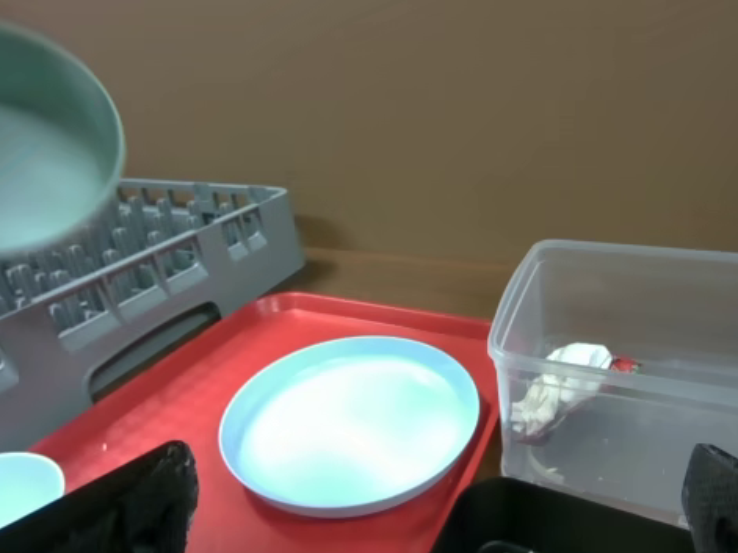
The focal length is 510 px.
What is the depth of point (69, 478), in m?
0.343
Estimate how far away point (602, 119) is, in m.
0.540
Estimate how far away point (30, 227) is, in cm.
29.0
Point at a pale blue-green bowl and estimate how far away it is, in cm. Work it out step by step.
Position in the image: (32, 122)
Endpoints: (34, 33), (34, 246)
Size in pixels = 246 - 33 = 213 px
Physical size ≈ 12.5 cm
Depth = focal length * physical size / size in pixels = 510 * 12.5 / 213 = 29.9 cm
